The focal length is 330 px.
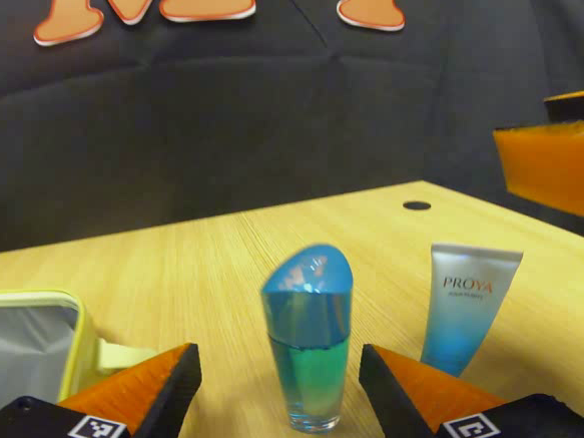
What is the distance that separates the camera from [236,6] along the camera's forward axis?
1.405 feet

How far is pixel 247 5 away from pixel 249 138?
0.925 feet

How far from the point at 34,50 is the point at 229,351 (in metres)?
0.607

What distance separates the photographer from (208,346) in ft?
0.914

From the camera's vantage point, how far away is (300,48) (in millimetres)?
505

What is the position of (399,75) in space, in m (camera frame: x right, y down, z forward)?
(0.229, -0.340, 0.587)

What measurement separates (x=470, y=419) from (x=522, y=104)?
103.0cm

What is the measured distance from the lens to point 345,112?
590 millimetres

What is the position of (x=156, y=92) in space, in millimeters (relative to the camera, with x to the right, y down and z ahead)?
(-225, -240, 464)

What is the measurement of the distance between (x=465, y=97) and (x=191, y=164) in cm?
66.5

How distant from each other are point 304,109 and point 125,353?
52.1 centimetres

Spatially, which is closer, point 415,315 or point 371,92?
point 415,315

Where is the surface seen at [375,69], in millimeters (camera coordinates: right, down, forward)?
(170, -338, 564)

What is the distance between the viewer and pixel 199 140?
0.528 meters

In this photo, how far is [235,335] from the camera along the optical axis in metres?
0.294

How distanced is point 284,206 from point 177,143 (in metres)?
0.251

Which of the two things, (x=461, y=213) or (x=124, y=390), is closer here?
(x=124, y=390)

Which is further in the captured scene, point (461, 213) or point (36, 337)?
point (461, 213)

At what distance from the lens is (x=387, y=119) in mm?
627

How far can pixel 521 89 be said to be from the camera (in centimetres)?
70.0

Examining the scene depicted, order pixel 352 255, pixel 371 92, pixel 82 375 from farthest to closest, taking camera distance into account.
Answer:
1. pixel 371 92
2. pixel 352 255
3. pixel 82 375

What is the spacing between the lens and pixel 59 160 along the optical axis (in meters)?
0.452

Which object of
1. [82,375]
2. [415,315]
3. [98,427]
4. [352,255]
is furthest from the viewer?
[352,255]
